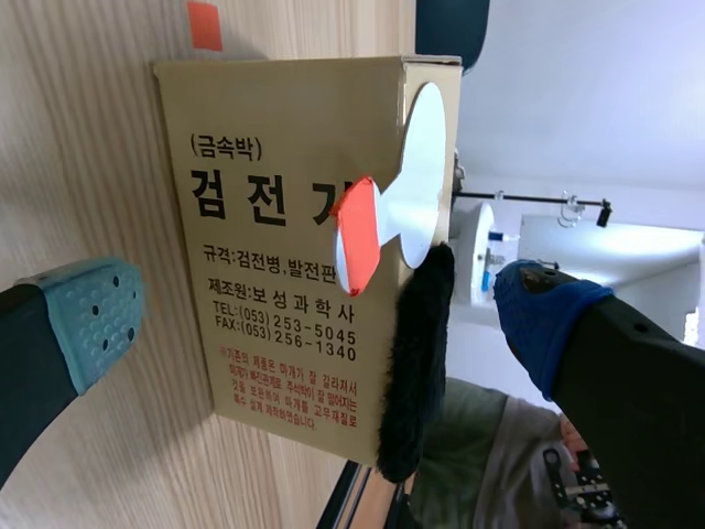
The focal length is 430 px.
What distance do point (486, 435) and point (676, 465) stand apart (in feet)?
3.474

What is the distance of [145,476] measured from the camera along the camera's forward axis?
20.8 cm

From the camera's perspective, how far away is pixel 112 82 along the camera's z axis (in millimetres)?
164

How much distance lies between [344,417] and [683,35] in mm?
1625

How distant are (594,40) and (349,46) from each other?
1.365m

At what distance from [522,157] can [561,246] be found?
0.651m

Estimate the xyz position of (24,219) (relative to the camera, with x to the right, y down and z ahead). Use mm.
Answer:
(-111, -14, 141)

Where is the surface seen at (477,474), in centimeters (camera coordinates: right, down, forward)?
(26.9, 48.3, 97.2)

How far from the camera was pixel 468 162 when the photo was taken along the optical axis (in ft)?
7.786

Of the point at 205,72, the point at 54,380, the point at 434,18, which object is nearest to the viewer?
the point at 54,380

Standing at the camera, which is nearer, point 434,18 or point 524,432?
point 434,18

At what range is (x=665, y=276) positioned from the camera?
7.417ft

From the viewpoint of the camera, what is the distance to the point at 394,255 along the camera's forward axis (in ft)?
0.517

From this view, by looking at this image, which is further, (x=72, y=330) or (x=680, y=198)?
(x=680, y=198)

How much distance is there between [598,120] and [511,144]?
41.5 cm

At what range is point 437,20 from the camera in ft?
1.776

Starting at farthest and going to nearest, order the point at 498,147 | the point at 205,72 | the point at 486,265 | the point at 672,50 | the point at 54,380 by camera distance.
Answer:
the point at 486,265, the point at 498,147, the point at 672,50, the point at 205,72, the point at 54,380

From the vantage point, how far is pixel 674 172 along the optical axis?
201.1 centimetres

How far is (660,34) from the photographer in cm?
127.8

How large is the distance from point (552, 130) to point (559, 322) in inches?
81.57

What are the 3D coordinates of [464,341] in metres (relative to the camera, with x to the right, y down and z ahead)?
(0.573, 0.432, 2.353)

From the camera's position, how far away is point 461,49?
56.7cm

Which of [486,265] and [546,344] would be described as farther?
[486,265]
